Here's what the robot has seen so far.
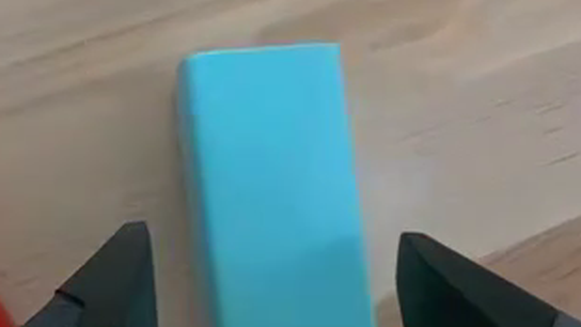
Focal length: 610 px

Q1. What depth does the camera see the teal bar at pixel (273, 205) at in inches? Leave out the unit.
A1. 4.4

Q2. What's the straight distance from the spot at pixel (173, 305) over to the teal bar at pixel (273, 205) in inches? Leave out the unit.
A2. 1.4

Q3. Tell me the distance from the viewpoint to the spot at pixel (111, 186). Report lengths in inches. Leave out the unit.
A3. 5.0

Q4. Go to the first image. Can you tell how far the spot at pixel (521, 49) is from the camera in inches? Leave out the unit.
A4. 6.1

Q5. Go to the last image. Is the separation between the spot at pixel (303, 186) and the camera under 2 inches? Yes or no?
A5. No

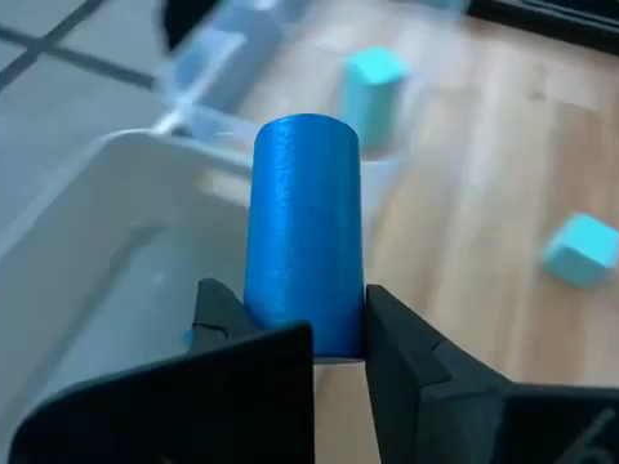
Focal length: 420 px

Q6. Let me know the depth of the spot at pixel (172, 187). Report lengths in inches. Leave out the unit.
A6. 9.0

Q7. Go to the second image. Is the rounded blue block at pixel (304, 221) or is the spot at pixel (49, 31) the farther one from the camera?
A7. spot at pixel (49, 31)

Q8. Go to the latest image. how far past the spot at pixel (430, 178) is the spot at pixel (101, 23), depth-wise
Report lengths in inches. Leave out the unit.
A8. 55.9

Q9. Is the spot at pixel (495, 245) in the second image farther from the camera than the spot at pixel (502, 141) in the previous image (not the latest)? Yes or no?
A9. Yes

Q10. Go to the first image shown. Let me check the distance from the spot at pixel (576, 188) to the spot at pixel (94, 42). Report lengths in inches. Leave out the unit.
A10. 4.8

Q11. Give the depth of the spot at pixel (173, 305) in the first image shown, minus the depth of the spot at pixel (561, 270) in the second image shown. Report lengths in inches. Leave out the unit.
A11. -5.1

